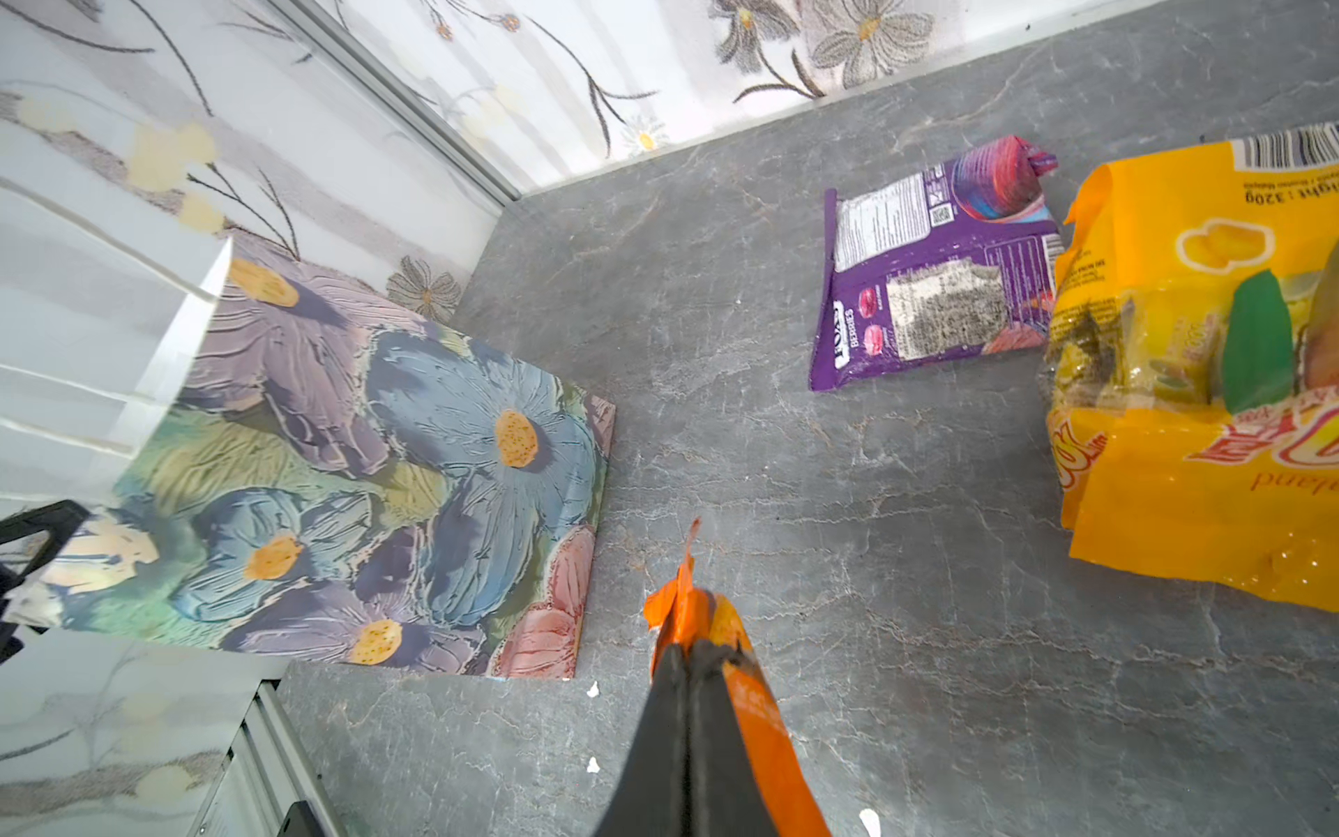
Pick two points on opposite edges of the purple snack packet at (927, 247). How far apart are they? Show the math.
Physical span ≈ 11.5 cm
Edges: (912, 175), (951, 358)
Span in the image = √((951 − 912)² + (358 − 175)²) = 187 px
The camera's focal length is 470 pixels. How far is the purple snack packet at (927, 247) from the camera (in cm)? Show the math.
Depth = focal length × physical span ÷ span in the image = 470 × 11.5 ÷ 187 = 28.9 cm
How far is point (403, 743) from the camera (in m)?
0.42
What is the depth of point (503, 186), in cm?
77.3
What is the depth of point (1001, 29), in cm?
37.6
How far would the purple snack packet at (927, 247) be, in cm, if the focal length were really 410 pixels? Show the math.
Depth = focal length × physical span ÷ span in the image = 410 × 11.5 ÷ 187 = 25.2 cm
